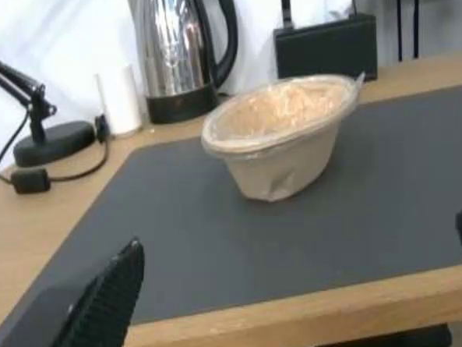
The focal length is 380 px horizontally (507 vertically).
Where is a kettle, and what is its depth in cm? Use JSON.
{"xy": [181, 73], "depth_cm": 72.2}
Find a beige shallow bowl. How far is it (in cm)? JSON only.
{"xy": [294, 108], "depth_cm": 46.5}
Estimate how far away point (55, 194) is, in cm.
51.9
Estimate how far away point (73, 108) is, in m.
0.905
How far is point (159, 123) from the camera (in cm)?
75.5
